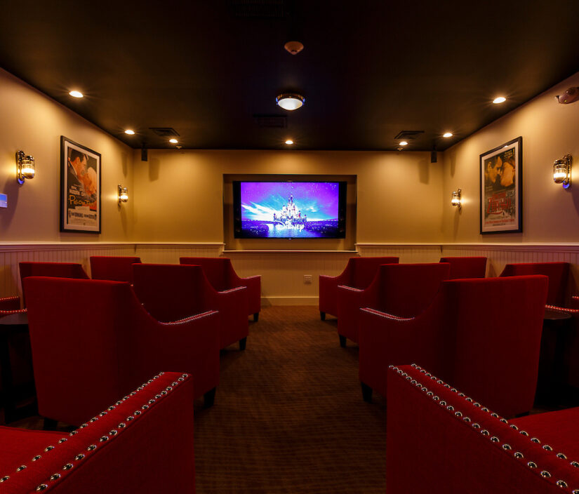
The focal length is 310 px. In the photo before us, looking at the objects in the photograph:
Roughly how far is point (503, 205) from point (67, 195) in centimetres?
581

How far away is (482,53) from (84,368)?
3.90m

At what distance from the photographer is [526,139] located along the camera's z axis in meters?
3.83

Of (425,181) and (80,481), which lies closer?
(80,481)

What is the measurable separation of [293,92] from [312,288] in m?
3.28

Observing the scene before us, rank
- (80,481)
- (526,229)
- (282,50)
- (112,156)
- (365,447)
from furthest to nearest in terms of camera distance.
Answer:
(112,156), (526,229), (282,50), (365,447), (80,481)

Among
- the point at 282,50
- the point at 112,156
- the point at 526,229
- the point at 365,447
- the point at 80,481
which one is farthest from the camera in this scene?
the point at 112,156

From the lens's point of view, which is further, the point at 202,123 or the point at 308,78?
the point at 202,123

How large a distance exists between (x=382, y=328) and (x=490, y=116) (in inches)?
158

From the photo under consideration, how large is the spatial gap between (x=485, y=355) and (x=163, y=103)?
165 inches

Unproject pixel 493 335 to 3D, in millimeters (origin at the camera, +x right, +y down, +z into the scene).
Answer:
(939, 408, 1412)

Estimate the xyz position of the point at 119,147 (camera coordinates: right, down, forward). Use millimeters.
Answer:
(-2904, -1710, 5250)

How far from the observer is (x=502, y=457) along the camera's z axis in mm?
534

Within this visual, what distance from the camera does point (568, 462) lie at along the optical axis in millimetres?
493

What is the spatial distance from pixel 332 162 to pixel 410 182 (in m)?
1.54

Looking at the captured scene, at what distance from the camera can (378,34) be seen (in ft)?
8.67

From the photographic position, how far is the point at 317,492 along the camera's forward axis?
134 centimetres

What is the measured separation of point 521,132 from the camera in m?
3.91

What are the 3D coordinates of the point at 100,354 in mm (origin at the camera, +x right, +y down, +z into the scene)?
(-846, 480, 1376)

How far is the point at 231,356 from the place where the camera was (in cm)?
303

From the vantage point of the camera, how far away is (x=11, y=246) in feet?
10.3

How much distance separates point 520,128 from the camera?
3.93 meters

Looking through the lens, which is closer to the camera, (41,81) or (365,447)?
(365,447)
